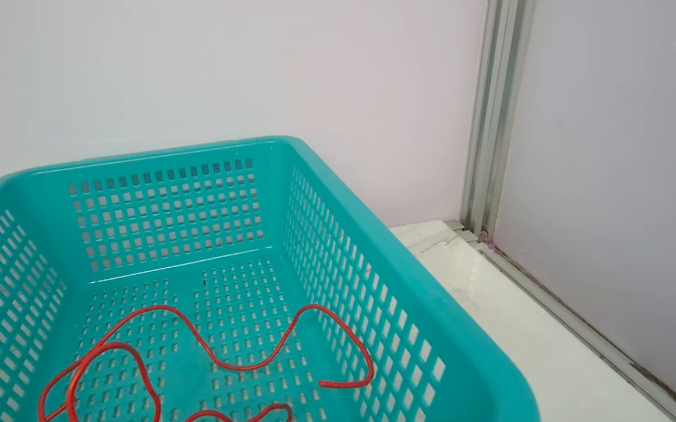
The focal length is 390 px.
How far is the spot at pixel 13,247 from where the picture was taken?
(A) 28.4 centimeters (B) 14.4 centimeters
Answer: A
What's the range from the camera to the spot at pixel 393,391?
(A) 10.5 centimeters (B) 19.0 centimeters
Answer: B
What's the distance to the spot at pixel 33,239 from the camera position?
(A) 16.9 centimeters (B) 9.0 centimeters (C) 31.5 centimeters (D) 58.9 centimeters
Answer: C
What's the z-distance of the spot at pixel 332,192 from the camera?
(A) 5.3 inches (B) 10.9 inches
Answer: B
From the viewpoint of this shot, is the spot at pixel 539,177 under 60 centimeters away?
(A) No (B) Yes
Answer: B
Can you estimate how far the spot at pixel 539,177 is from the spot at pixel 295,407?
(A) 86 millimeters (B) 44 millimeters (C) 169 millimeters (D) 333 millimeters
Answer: D
